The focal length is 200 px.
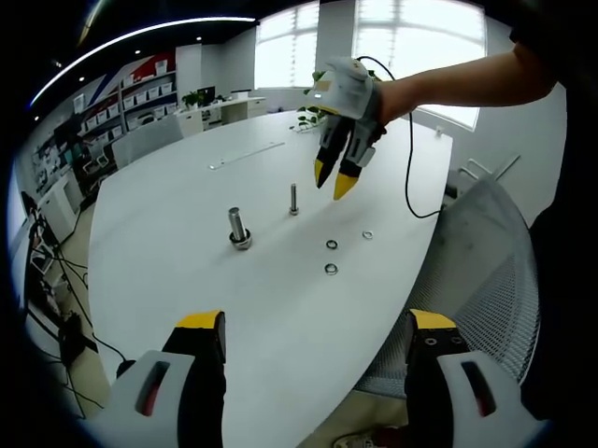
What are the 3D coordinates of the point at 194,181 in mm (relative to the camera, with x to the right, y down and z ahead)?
(-311, -129, 464)

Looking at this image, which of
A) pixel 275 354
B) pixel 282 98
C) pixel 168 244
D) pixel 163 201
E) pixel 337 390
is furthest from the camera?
pixel 282 98

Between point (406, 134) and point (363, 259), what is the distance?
1128mm

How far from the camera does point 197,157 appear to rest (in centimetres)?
60.2

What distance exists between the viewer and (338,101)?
0.185 m

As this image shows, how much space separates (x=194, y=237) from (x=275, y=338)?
22.7cm

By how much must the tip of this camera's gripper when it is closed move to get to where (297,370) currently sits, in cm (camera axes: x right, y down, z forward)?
(-1.6, 9.3, 5.7)

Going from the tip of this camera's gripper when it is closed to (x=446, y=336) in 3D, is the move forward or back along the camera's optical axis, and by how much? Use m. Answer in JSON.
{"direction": "back", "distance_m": 0.046}

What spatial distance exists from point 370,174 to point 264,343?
490 mm

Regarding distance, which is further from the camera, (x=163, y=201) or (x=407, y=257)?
(x=163, y=201)

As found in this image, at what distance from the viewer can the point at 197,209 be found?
370 mm

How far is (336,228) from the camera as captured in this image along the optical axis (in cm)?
34.4

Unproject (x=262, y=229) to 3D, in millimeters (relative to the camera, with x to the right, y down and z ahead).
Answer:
(-81, 0, 334)

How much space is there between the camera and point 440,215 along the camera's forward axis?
405 mm

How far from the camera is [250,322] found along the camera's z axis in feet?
0.693

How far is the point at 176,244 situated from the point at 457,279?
469 millimetres

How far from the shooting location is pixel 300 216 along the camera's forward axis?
366mm

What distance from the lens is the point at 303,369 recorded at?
0.173 metres

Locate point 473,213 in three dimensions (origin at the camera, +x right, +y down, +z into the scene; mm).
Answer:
(325, -31, 292)

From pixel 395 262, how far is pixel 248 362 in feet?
0.831

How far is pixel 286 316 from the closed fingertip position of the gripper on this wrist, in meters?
0.120

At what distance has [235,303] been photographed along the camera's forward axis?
0.747 ft

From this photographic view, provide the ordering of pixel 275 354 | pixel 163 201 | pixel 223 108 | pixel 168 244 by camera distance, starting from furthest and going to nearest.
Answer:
pixel 223 108, pixel 163 201, pixel 168 244, pixel 275 354

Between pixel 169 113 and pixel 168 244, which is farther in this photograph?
pixel 169 113

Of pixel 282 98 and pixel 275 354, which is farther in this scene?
pixel 282 98

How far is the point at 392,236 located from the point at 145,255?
45.6cm

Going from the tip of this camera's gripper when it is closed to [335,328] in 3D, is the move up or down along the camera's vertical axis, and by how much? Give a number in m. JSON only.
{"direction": "down", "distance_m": 0.059}
